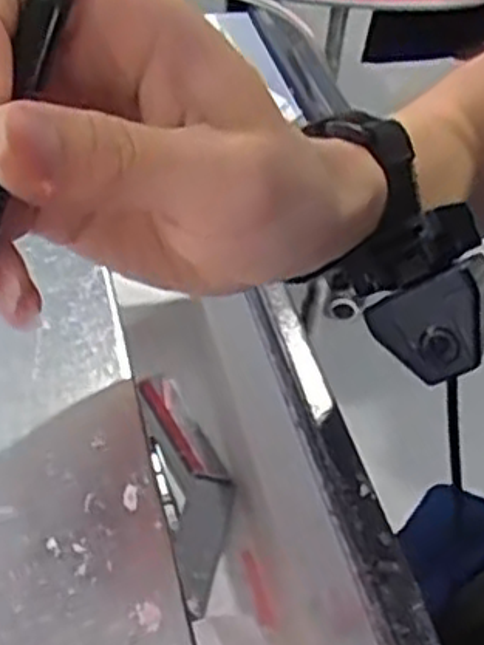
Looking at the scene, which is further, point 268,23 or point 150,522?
point 268,23

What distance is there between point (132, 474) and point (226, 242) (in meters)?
0.08

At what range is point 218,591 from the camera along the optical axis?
42.9 cm

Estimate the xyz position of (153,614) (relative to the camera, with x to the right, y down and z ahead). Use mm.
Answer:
(-22, 71, 222)

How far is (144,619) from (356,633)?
177 mm

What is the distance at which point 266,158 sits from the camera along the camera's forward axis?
20.7 centimetres

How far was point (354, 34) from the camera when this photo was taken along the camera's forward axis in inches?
72.18

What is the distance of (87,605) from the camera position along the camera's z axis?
22.2 cm

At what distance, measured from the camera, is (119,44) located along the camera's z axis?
202 millimetres

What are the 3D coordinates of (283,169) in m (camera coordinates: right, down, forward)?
(0.010, -0.036, 0.212)

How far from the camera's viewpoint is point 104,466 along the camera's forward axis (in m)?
0.25

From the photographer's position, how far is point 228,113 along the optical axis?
21.5cm

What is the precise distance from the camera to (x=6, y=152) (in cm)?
17.3

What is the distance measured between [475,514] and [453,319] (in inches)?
13.99

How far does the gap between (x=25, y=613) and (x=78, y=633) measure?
0.01m

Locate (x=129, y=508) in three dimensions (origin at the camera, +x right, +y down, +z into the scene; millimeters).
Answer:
(-31, 50, 244)

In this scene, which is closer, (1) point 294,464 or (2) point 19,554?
(2) point 19,554

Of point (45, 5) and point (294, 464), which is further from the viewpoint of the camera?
point (294, 464)

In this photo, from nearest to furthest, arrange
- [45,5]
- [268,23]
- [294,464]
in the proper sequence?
1. [45,5]
2. [294,464]
3. [268,23]

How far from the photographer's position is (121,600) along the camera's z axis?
0.22m

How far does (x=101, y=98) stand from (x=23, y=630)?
0.13 metres

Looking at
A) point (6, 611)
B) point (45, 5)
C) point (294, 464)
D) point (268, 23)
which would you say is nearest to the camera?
point (45, 5)

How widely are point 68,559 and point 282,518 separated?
22.7 cm
